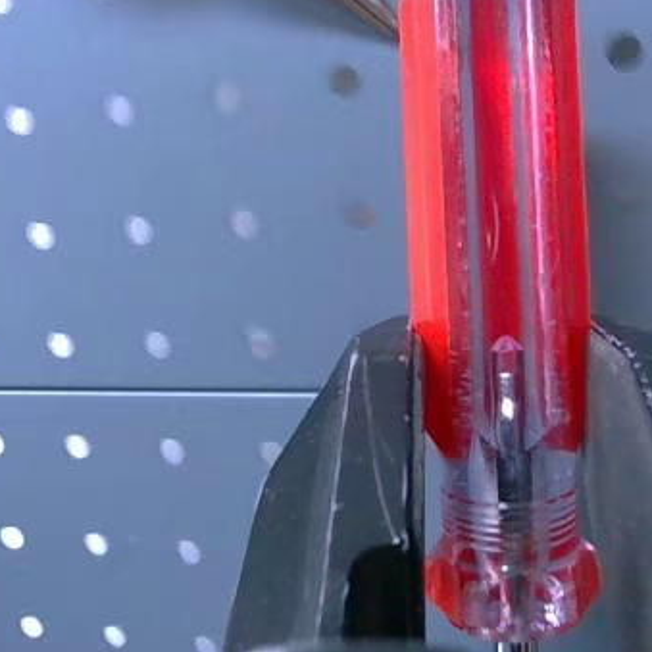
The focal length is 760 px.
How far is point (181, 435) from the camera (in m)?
0.164
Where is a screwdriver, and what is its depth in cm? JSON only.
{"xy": [499, 262], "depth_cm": 9.1}
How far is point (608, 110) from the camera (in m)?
0.138
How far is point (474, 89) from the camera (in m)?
0.091
